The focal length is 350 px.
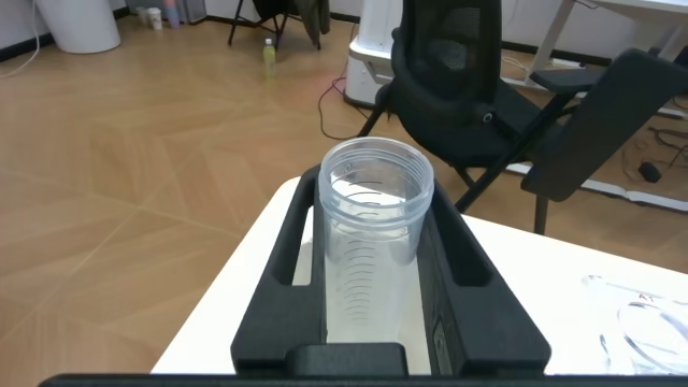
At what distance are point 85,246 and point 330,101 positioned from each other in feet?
4.106

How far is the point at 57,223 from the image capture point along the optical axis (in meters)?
1.131

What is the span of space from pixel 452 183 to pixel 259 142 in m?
0.838

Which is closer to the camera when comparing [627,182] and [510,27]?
[627,182]

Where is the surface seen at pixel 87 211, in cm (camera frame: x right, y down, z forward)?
(-85.5, 6.4, 117.4)

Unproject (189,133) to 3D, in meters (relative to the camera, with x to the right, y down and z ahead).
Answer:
(-0.660, -0.260, 1.540)

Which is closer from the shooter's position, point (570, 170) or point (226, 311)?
point (226, 311)

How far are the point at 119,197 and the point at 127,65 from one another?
3.787 feet

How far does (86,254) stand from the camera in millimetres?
1051

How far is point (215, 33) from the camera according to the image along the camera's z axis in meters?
2.427

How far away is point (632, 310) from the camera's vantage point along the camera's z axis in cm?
22.3

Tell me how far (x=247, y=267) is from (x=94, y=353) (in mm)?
891

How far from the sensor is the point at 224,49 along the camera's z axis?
223.4 cm

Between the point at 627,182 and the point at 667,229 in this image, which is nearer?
the point at 667,229

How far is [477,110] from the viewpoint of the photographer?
0.706 meters

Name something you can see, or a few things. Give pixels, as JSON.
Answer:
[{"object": "emptied tube", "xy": [375, 253]}]

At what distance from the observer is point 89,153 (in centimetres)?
140.2

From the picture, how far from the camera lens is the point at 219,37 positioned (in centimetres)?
238.2
